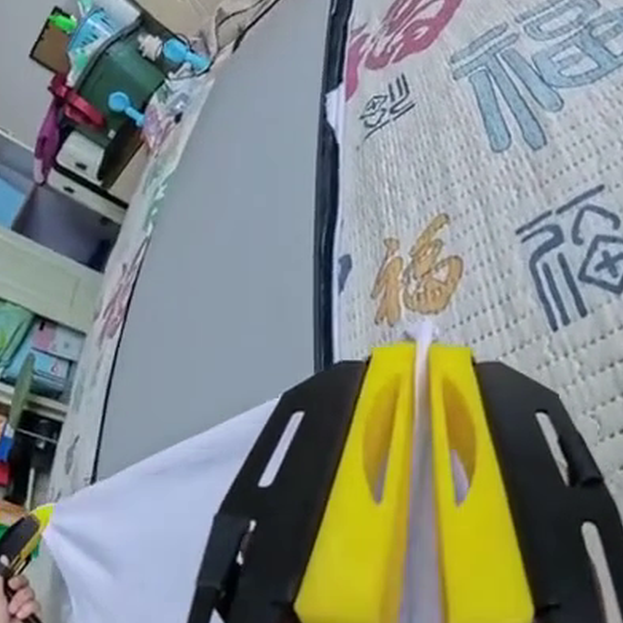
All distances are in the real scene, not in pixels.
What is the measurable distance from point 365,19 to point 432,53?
0.299 metres

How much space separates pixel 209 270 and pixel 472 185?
41.1cm

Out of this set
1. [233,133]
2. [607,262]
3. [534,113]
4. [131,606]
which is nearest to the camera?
[607,262]

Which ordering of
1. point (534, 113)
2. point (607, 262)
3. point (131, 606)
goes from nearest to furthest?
1. point (607, 262)
2. point (534, 113)
3. point (131, 606)

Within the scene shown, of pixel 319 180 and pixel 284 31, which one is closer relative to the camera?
pixel 319 180

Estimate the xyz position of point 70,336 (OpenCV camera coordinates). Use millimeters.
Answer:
(-1839, 151, 3273)

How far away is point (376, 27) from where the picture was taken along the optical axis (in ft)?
2.171

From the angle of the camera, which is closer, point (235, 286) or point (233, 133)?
point (235, 286)

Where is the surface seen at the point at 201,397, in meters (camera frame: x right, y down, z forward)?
(-0.130, 0.096, 0.520)

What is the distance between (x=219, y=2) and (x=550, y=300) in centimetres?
257.2

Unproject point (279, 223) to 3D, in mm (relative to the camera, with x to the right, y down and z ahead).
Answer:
(-40, -105, 549)

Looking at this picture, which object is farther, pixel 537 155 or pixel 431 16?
pixel 431 16

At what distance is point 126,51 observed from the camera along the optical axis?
2186 millimetres

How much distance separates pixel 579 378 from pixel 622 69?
0.881 feet

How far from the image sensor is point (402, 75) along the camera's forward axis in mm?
519

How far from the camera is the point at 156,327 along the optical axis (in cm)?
74.2

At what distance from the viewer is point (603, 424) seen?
0.202 metres

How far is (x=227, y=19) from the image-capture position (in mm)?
1815

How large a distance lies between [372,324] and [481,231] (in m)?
0.114

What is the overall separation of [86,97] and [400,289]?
8.721ft

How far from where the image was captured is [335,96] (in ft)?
2.028

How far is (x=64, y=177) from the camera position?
2.650 m

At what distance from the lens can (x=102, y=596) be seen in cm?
55.3
